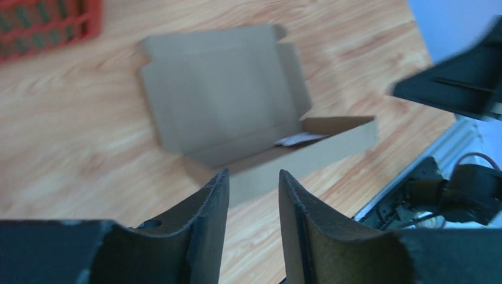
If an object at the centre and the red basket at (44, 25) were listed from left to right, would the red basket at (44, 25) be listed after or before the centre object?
Before
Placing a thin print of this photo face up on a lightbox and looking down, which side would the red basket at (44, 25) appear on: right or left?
Left
